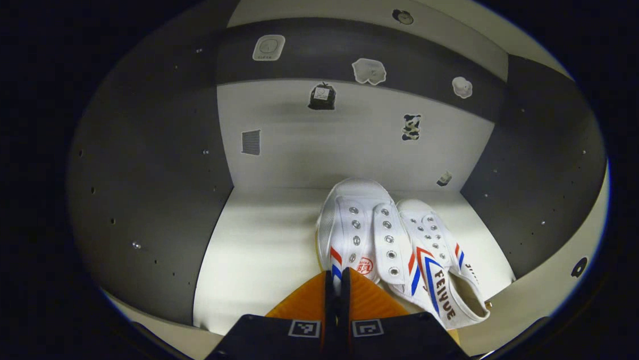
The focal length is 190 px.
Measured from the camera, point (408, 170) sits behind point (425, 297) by 225 mm.
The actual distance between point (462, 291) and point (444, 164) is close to 276 mm.
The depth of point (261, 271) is 186 mm.
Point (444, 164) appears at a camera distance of 308 mm.
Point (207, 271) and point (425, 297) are 236 mm apart.
